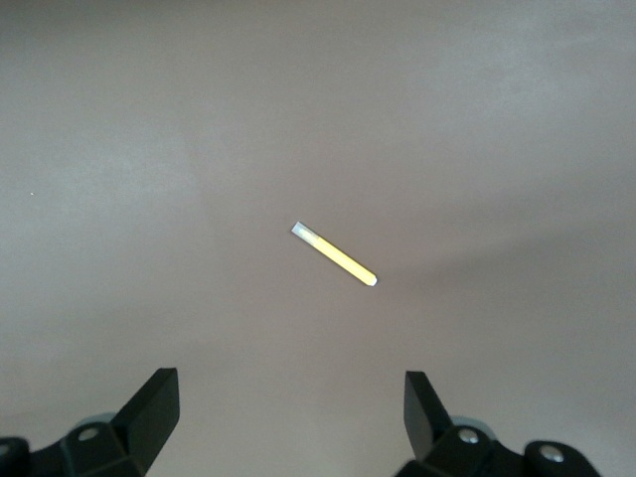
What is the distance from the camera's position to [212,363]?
0.545m

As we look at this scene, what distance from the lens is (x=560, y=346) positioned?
0.543 meters

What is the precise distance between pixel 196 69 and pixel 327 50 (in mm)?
164

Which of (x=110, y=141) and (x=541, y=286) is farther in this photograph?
(x=541, y=286)

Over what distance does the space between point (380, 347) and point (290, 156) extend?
290 mm

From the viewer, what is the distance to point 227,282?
523mm

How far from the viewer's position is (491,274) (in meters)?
0.523

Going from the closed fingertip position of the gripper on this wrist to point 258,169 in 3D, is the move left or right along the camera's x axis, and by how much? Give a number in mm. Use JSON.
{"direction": "left", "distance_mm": 68}

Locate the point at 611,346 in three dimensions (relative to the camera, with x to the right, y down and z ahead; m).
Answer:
(0.416, 0.152, 0.543)

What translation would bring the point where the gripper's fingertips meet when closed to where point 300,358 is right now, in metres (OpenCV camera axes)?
(-0.017, 0.108, 0.380)

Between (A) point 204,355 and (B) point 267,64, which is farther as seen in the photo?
(A) point 204,355

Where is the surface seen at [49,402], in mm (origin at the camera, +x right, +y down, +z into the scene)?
(-395, 238, 555)

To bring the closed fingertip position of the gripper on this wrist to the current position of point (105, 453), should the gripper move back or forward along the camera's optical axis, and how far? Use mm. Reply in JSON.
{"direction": "back", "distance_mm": 65}

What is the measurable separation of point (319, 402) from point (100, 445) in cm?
49.4

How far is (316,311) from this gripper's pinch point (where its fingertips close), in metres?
0.370

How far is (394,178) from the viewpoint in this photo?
0.499m

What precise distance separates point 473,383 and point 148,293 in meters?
0.477

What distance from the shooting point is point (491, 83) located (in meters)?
0.478

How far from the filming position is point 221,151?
49.2cm

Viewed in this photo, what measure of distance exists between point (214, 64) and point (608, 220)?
55.3cm

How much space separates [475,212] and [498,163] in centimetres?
6.8

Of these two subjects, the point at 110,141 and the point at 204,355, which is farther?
the point at 204,355

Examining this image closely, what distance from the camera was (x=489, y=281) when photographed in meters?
0.525

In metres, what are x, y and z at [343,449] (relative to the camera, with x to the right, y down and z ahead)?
(0.034, 0.314, 0.572)

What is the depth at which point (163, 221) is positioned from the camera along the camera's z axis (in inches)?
19.99
